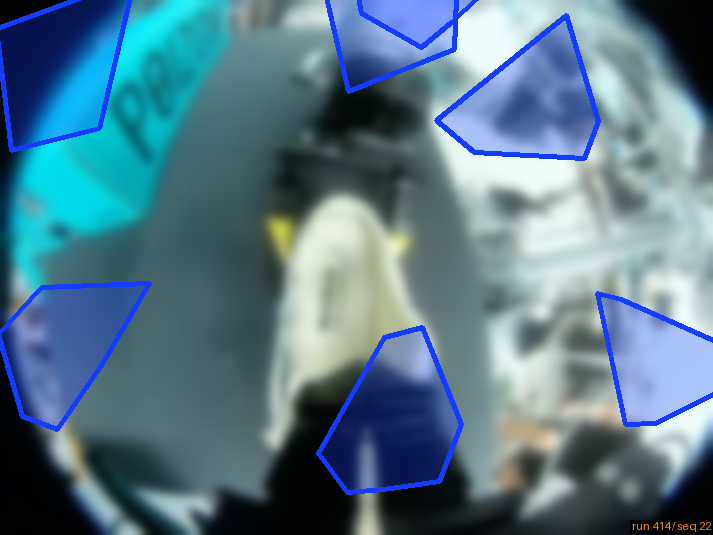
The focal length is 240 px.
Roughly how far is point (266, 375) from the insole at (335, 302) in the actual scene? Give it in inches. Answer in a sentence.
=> The Euclidean distance from point (266, 375) to the insole at (335, 302) measures 3.6 inches.
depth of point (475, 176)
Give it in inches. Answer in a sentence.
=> The estimated depth of point (475, 176) from the camera is 52.5 inches.
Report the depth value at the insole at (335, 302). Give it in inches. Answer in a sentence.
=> The camera depth at the insole at (335, 302) is 7.3 inches.
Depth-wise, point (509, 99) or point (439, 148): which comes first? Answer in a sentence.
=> Between point (509, 99) and point (439, 148), the one more in the foreground is point (439, 148).
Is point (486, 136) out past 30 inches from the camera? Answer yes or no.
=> yes
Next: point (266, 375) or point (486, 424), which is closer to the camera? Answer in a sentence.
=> For point (266, 375) versus point (486, 424), closer to the camera is point (266, 375).
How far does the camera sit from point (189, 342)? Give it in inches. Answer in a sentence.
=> The z-distance from the camera to point (189, 342) is 6.4 inches.
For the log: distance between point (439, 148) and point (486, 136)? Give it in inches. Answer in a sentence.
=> The direct distance between point (439, 148) and point (486, 136) works out to 70.3 inches.
